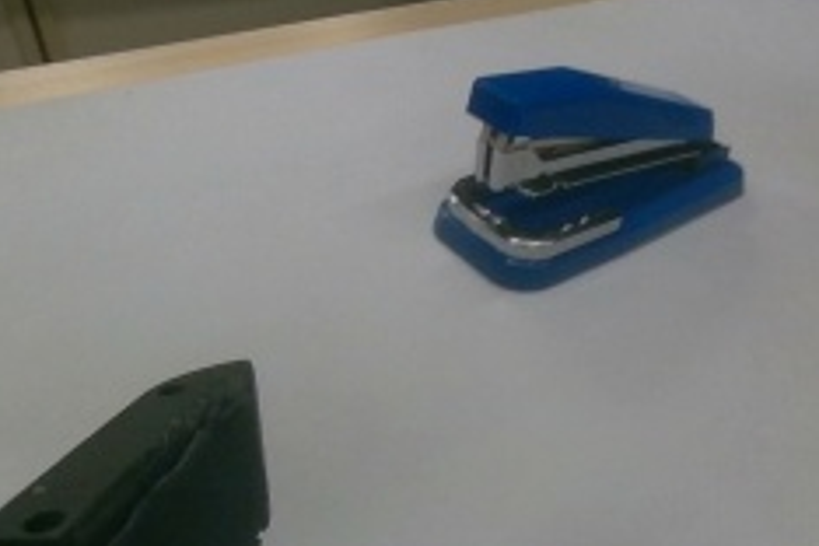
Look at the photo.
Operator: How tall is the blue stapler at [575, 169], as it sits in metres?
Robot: ~0.059 m
